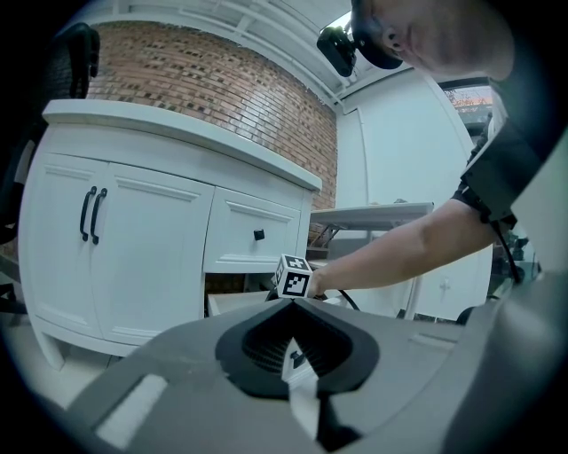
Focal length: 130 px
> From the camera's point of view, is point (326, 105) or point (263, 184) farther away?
point (326, 105)
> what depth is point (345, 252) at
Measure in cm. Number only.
118.5
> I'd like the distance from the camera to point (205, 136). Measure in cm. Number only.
25.7
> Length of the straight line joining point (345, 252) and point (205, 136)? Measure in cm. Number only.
127.7
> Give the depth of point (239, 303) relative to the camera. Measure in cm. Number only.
36.5
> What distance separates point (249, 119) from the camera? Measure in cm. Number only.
81.6
